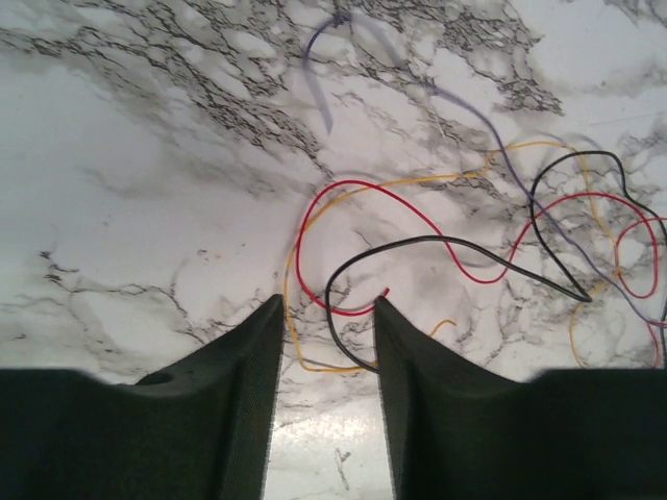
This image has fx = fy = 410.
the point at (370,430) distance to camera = 248 mm.
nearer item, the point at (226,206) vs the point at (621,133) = The point at (226,206).
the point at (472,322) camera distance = 278 mm.
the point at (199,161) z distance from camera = 191 mm.
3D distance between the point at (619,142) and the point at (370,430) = 308 mm.
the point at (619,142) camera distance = 337 mm.
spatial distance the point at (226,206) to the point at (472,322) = 181 mm.
